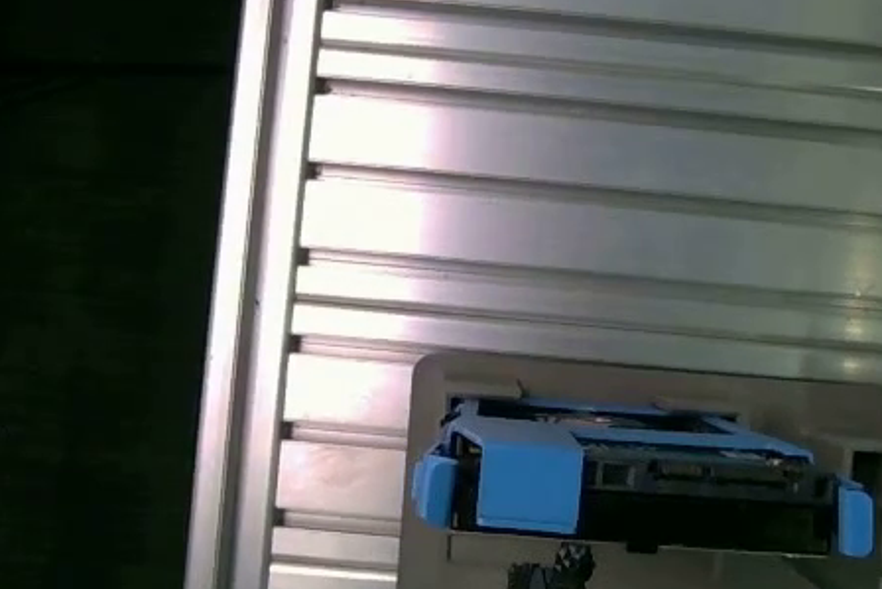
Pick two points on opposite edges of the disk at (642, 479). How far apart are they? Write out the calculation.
Real span ≈ 11.5 cm
Edge pixels: (417, 460), (872, 499)
Apparent span = sqrt((872 - 417)^2 + (499 - 460)^2) = 457 px
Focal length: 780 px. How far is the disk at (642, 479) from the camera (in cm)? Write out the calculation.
Distance = focal length * real span / apparent span = 780 * 11.5 / 457 = 19.6 cm
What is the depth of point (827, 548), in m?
0.202
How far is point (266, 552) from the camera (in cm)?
35.5
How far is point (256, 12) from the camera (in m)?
0.360
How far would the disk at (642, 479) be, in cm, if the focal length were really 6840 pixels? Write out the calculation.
Distance = focal length * real span / apparent span = 6840 * 11.5 / 457 = 172.1 cm
